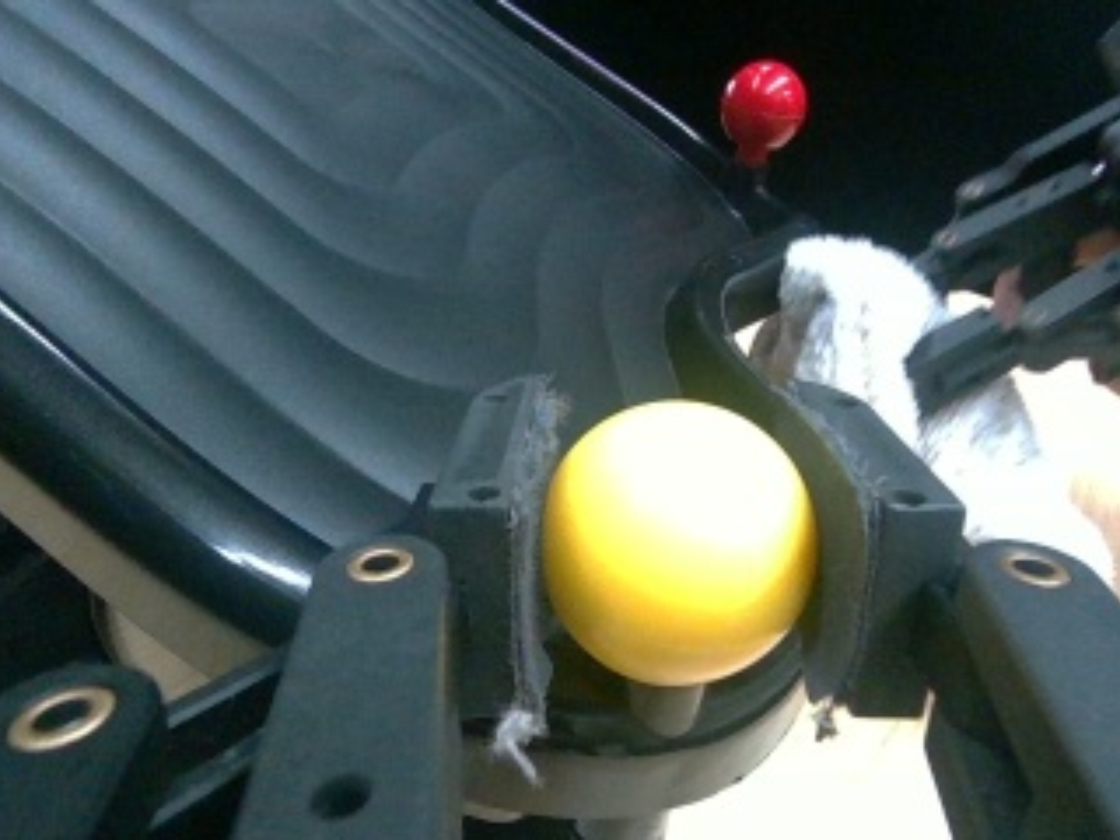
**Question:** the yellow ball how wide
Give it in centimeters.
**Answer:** Around 3.2 cm across.

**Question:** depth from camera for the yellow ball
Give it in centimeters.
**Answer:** That's 8.4 cm.

